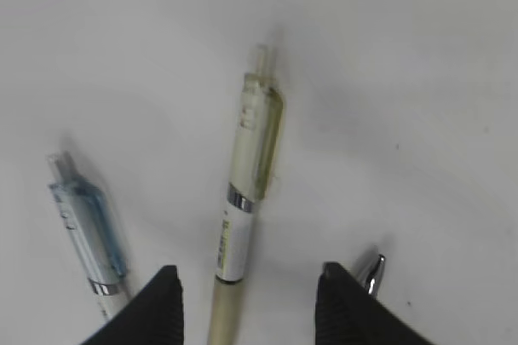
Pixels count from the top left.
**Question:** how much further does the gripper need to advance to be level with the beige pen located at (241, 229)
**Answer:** 4.3 cm

